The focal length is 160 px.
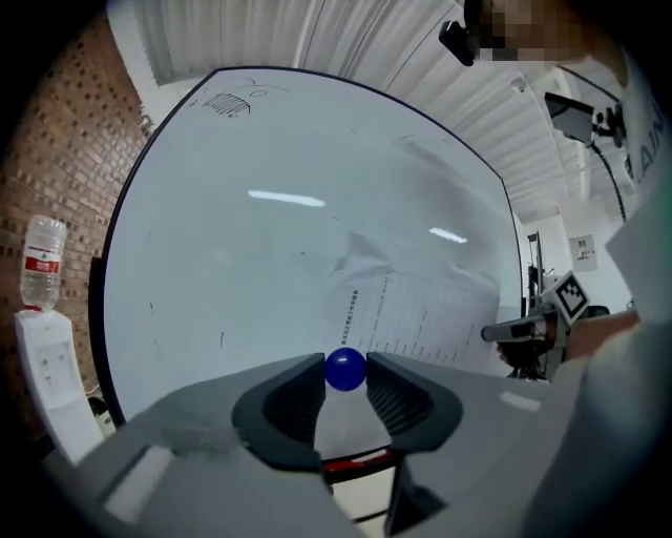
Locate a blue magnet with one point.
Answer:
(345, 369)

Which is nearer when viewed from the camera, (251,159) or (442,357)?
(251,159)

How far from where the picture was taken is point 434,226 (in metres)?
0.28

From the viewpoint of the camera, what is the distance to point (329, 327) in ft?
0.67

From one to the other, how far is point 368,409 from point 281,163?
0.41 meters

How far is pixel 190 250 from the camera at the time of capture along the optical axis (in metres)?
0.16

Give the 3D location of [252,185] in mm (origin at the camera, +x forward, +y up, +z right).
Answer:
(193, 121, -122)

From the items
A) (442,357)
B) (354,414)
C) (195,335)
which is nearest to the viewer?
(195,335)

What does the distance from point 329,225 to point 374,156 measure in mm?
175

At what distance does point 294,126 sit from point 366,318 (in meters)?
0.35

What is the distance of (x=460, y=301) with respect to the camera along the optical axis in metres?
0.28

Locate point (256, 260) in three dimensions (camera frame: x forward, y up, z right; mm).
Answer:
(188, 14, -104)

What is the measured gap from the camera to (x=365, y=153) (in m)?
0.25

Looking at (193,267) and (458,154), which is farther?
(458,154)

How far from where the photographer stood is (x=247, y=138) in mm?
194

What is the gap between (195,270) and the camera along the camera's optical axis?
0.16m

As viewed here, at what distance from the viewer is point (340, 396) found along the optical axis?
0.658 feet

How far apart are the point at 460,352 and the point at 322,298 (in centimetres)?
33.0
